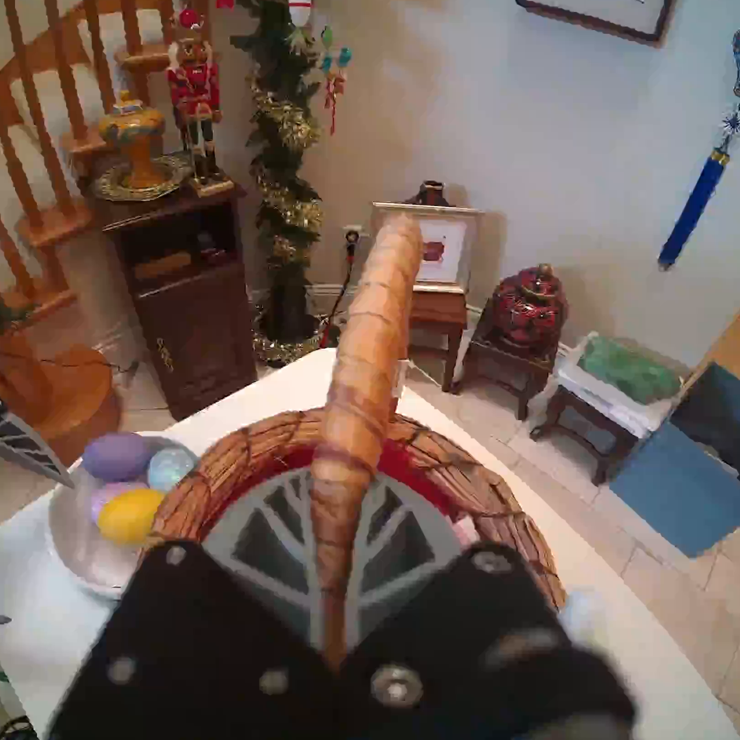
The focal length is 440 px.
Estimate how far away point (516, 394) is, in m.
1.408
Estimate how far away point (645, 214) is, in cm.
109.4
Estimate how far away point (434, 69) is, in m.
1.130
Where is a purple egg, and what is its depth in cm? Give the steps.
Location: (118, 455)
Edges: (83, 457), (149, 457)
Size in pixels = 149 − 83 = 66 px
True size ≈ 5.3 cm
Depth = focal length × true size / size in pixels = 440 × 5.3 / 66 = 35.3 cm
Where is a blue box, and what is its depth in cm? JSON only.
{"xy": [677, 487], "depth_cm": 105.6}
